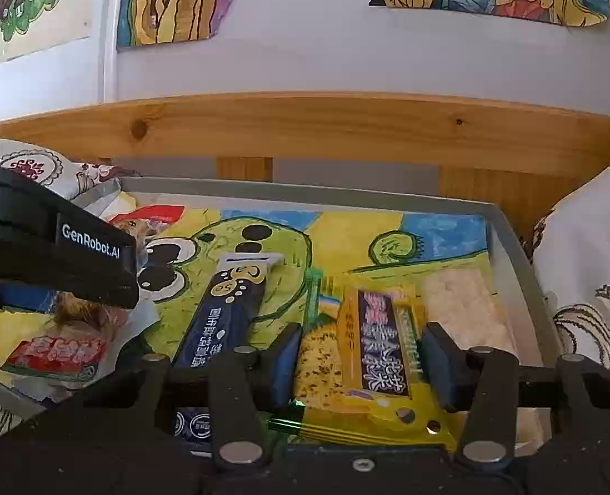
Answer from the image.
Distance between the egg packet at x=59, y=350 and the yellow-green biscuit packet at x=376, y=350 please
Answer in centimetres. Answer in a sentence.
They're about 15.2 centimeters apart.
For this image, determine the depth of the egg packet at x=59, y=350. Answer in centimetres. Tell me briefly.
About 17.4 centimeters.
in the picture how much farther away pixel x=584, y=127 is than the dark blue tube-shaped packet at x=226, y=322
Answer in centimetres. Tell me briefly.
Around 4.9 centimeters deeper.
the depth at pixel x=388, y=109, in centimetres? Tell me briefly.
30.4 centimeters from the camera.
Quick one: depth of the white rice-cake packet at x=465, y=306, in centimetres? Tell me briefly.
Depth: 18.4 centimeters.
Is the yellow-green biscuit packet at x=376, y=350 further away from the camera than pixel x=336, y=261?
nope
